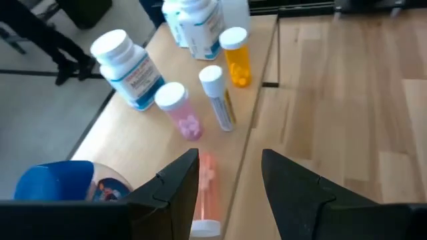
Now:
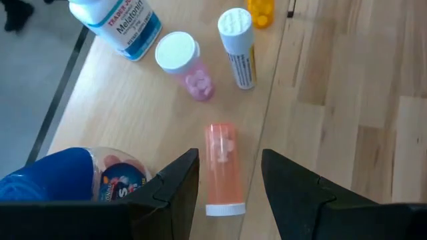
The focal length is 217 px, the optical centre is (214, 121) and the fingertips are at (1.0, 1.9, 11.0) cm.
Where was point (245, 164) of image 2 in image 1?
[224, 192]
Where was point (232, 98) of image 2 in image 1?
[216, 138]
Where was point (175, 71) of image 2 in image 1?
[168, 108]
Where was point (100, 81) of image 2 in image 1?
[112, 126]
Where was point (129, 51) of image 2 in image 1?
[138, 102]
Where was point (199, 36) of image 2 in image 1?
[191, 90]
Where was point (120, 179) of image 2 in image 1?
[113, 191]
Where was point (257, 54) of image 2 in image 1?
[237, 104]
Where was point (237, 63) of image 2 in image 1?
[216, 106]
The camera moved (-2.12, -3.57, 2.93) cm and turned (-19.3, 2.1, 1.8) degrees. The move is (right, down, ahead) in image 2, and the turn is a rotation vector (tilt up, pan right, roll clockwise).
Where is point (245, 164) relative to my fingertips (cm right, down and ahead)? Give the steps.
Match in image 1: (224, 192)
Lens distortion: small
Without the rotation = (224, 192) rotated by (19.3, -2.1, -1.8) degrees = (217, 116)
Parallax in y = 116 - 164 = -48 px
Pixels from centre = 116 - 121 = -5 px
Depth = (focal length * move down - pixels from centre * move ahead) / parallax = (217 * (-3.57) - (-5) * 2.93) / (-48) = (-774.69 - (-14.65)) / (-48) = -760.04 / (-48) = 15.8 cm
Right of the camera = (x - centre x) * depth / focal length = (245 - 214) * 15.8 / 217 = 2.3 cm
Down from the camera = (y - centre y) * depth / focal length = (164 - 121) * 15.8 / 217 = 3.1 cm
From the fingertips = (right, down, depth) - fingertips = (2.3, 3.1, 15.8) - (1.0, 1.9, 11.0) = (1.3, 1.2, 4.8) cm
Between the fingers? no
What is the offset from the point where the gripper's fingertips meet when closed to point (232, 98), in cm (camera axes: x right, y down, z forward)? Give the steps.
Match in image 1: (216, 138)
Lens distortion: small
Without the rotation = (216, 138) rotated by (19.3, -2.1, -1.8) degrees = (207, 64)
Parallax in y = 64 - 98 = -34 px
Pixels from centre = 64 - 121 = -57 px
Depth = (focal length * move down - pixels from centre * move ahead) / parallax = (217 * (-3.57) - (-57) * 2.93) / (-34) = (-774.69 - (-167.01)) / (-34) = -607.68 / (-34) = 17.9 cm
Right of the camera = (x - centre x) * depth / focal length = (232 - 214) * 17.9 / 217 = 1.5 cm
Down from the camera = (y - centre y) * depth / focal length = (98 - 121) * 17.9 / 217 = -1.9 cm
From the fingertips = (right, down, depth) - fingertips = (1.5, -1.9, 17.9) - (1.0, 1.9, 11.0) = (0.5, -3.8, 6.9) cm
Between the fingers? no
